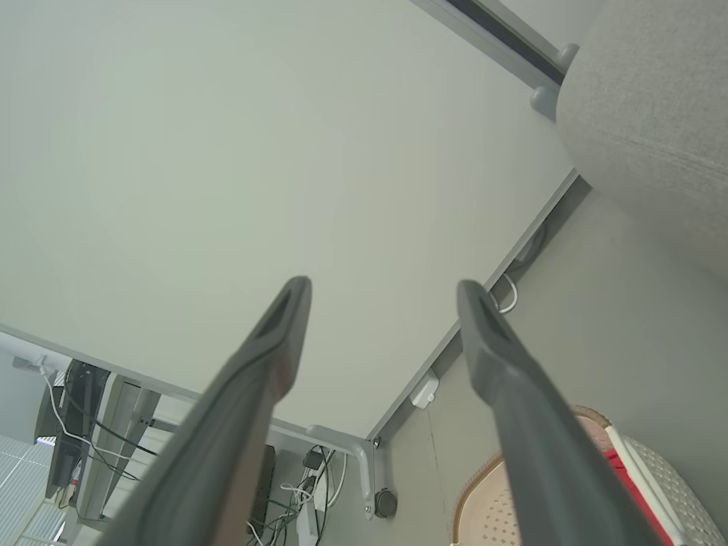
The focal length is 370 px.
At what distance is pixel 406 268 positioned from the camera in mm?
803

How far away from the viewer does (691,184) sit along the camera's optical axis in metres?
0.216

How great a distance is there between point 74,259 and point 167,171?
288 millimetres

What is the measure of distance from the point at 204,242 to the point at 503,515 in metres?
0.711

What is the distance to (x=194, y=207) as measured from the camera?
728mm

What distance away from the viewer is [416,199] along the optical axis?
28.81 inches

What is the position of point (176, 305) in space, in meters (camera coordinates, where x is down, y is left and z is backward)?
(0.072, 0.410, -0.832)

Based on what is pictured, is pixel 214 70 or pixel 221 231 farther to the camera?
pixel 221 231

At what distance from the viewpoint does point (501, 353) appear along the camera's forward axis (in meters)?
0.076

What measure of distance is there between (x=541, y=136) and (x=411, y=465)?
0.828m

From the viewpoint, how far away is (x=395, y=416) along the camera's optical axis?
3.678 ft

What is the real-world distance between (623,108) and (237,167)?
0.611m

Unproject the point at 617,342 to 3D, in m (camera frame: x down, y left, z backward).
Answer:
(0.111, -0.404, -0.562)

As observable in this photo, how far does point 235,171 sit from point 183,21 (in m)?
0.242

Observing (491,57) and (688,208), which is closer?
(688,208)

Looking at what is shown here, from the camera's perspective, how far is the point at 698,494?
38.9 centimetres

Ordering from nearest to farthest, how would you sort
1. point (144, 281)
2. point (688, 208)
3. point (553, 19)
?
point (688, 208), point (553, 19), point (144, 281)

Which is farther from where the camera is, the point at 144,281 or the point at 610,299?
the point at 144,281

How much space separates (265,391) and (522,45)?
2.426ft

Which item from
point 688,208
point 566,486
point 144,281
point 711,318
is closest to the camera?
point 566,486

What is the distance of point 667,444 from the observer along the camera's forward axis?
43.9 cm

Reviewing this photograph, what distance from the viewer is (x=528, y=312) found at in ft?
2.538

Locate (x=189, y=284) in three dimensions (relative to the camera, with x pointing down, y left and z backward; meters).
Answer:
(0.025, 0.370, -0.807)
